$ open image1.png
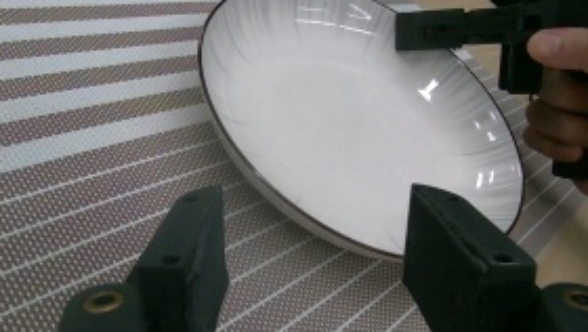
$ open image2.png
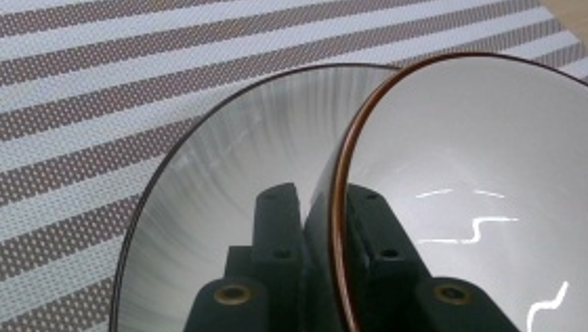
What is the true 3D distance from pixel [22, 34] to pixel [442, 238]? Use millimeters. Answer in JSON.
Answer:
{"estimate_mm": 171}
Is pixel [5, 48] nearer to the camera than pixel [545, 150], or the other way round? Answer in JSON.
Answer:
{"estimate": "pixel [545, 150]"}
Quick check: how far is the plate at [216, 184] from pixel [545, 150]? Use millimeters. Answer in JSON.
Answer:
{"estimate_mm": 90}
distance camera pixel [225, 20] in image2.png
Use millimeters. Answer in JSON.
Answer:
{"estimate_mm": 208}
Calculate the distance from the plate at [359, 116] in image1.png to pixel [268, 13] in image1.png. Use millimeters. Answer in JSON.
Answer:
{"estimate_mm": 80}
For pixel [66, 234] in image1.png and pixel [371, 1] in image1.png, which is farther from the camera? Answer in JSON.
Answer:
{"estimate": "pixel [371, 1] in image1.png"}
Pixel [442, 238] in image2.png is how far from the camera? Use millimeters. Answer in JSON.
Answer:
{"estimate_mm": 162}
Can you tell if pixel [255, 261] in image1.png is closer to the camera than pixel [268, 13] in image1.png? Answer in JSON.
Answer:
{"estimate": true}
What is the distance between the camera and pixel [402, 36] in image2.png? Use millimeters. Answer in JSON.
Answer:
{"estimate_mm": 243}
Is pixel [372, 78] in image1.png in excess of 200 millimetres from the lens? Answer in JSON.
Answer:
{"estimate": true}
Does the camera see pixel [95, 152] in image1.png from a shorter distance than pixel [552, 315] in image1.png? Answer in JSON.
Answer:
{"estimate": false}
